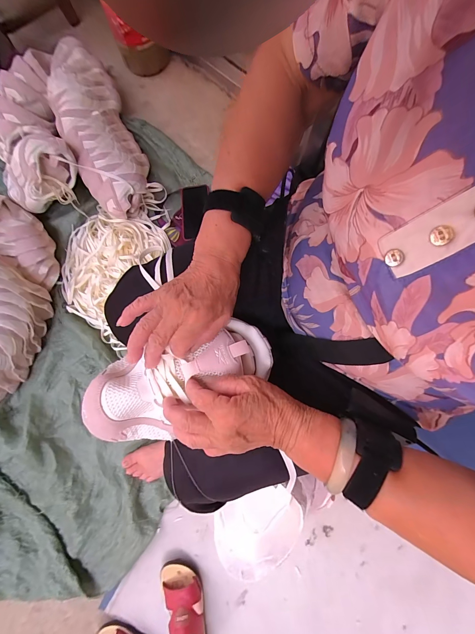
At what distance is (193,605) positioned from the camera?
1.960 feet

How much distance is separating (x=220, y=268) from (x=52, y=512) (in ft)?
2.589

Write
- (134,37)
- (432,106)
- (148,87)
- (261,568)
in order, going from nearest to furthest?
(432,106)
(261,568)
(134,37)
(148,87)

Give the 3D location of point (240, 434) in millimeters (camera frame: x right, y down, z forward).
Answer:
(3, 108, 250)

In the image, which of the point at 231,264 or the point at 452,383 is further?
the point at 231,264

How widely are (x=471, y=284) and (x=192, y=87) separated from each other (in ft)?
3.644

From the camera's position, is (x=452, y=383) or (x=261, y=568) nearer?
(x=452, y=383)

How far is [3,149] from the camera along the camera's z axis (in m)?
0.664

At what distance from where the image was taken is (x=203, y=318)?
259 millimetres

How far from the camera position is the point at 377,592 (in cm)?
65.7

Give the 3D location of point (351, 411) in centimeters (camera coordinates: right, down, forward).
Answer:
(11.8, 9.8, 28.1)

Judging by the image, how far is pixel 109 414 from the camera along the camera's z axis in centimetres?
29.1

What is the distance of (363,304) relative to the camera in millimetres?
247

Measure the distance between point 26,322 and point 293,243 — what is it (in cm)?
68.6

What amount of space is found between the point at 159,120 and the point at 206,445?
3.380ft

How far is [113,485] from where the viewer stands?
26.85 inches

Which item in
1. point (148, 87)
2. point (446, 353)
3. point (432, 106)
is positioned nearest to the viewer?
point (432, 106)

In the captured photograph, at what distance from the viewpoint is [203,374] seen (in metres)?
0.303

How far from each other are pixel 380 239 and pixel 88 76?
998mm

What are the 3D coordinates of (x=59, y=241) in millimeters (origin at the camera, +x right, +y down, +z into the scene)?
(-521, -220, 794)

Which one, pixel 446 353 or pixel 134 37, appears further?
pixel 134 37

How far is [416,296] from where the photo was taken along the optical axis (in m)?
0.190

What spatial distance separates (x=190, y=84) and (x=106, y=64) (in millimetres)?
306
